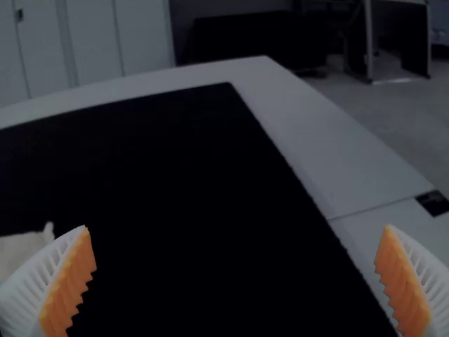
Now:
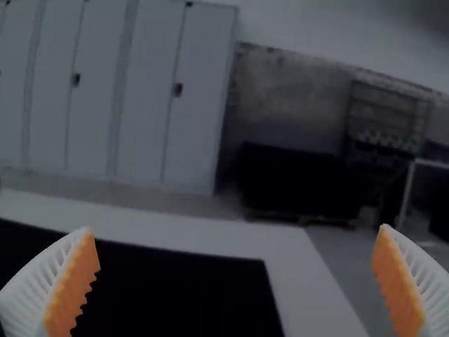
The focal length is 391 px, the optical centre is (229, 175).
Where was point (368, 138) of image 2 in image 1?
out of view
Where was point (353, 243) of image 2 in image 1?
[328, 87]
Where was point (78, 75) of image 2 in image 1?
[20, 10]
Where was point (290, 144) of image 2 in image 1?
[241, 9]
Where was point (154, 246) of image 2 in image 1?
[116, 98]
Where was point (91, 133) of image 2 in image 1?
[45, 56]
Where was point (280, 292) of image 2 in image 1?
[256, 101]
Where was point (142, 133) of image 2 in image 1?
[93, 38]
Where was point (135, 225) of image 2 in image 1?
[94, 90]
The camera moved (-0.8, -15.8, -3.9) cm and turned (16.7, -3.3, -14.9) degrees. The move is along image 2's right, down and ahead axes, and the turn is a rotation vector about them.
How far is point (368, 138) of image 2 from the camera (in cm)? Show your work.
Same point in image 1: out of view, so can't triangulate
Depth ≈ 375.4 cm
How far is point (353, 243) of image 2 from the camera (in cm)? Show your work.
Same point in image 1: (328, 87)
Lens distortion: too large to triangulate
Depth ≈ 310.9 cm
